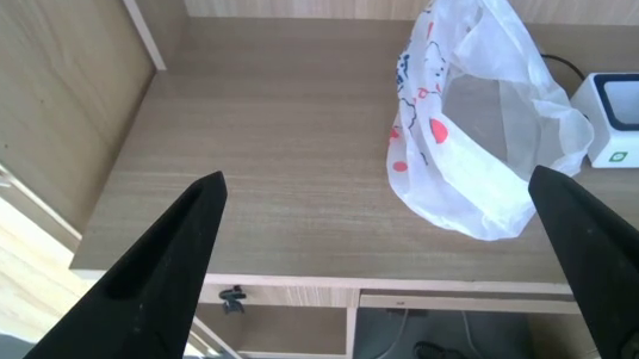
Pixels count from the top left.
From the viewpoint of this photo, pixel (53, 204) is 43.4 cm away.
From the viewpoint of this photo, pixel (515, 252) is 41.0 cm away.
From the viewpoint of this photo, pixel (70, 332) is 7.2 cm away.
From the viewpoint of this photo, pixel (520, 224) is 40.1 cm away.
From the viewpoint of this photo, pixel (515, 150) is 49.0 cm away.
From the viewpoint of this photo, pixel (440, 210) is 39.9 cm away.
